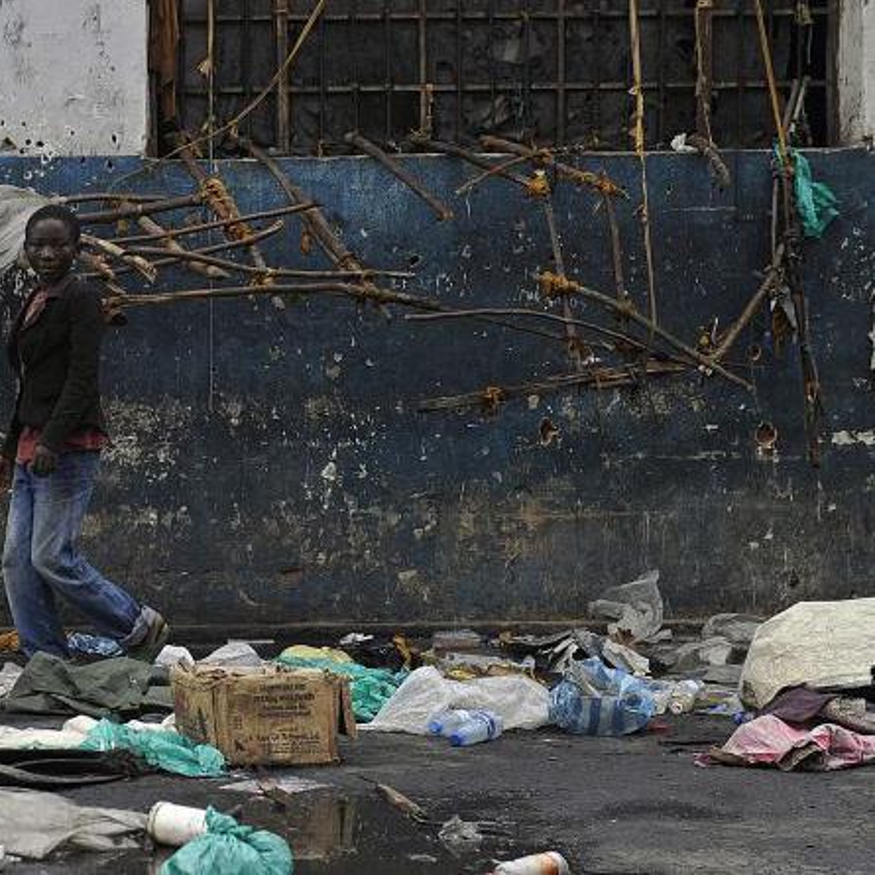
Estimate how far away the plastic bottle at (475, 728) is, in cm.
1586.7
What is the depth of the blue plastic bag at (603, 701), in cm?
1625.0
